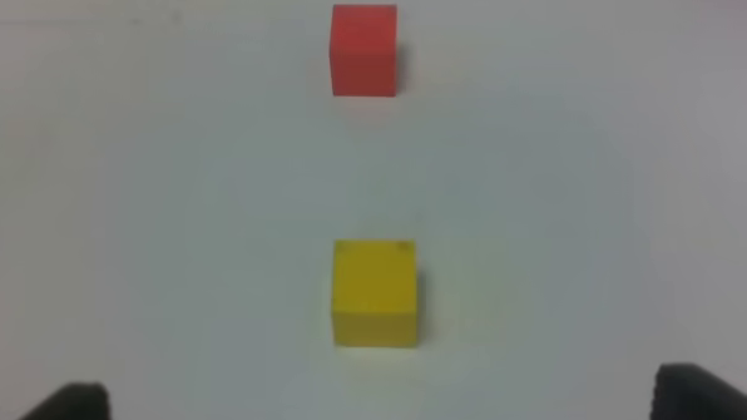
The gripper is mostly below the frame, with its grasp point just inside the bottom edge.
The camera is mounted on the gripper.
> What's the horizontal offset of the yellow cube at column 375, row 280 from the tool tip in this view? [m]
right by 0.017 meters
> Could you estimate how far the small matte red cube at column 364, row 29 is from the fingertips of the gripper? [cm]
36.5 centimeters
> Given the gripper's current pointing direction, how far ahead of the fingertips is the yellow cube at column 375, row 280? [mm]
219 millimeters
